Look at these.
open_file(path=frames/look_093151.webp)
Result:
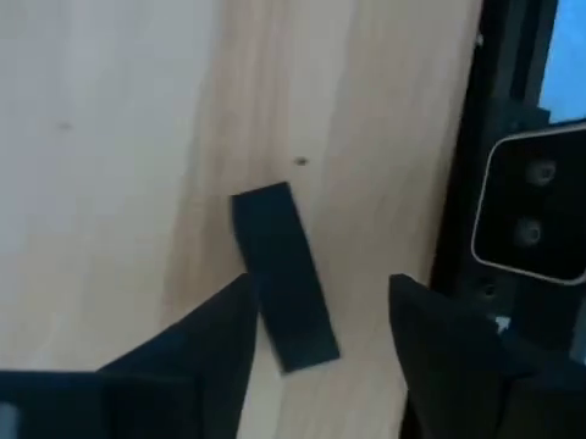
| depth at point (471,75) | 0.15 metres |
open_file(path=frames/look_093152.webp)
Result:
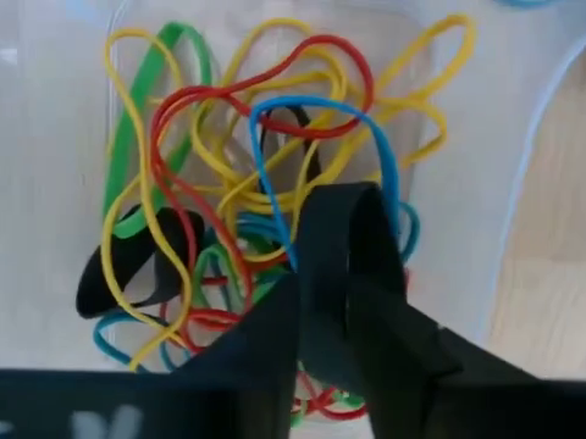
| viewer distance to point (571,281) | 0.15 metres |
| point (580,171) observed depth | 0.14 metres |
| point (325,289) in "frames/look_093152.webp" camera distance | 0.09 metres |
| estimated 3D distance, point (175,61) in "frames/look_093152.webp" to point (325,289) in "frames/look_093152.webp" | 0.10 metres |
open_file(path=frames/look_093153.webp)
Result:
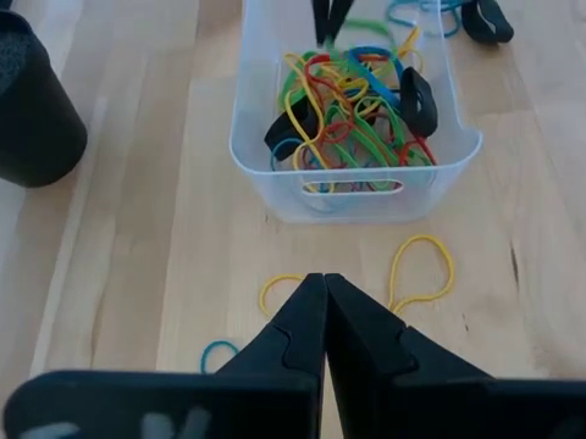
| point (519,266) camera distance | 0.26 metres |
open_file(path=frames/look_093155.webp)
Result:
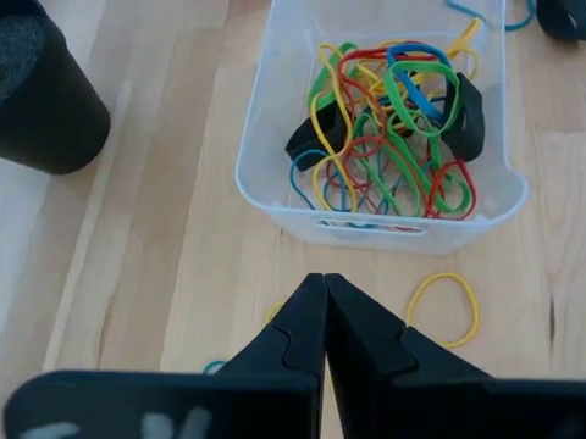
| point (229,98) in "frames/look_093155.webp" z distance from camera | 0.33 metres |
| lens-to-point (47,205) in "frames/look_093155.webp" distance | 0.33 metres |
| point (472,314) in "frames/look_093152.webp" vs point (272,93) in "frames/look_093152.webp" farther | Point (472,314) in "frames/look_093152.webp" |
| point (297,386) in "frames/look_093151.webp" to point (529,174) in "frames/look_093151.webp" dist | 0.10 metres |
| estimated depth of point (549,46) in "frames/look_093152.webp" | 0.14 metres |
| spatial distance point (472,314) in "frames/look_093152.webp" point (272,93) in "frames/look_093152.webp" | 0.11 metres |
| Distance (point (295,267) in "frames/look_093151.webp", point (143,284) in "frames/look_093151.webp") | 0.05 metres |
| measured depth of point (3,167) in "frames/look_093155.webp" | 0.36 metres |
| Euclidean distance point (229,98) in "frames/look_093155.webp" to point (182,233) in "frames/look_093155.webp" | 0.12 metres |
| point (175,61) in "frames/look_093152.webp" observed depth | 0.14 metres |
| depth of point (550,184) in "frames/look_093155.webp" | 0.25 metres |
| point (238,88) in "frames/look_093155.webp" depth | 0.33 metres |
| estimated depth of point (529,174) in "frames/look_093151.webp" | 0.12 metres |
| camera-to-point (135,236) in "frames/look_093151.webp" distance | 0.13 metres |
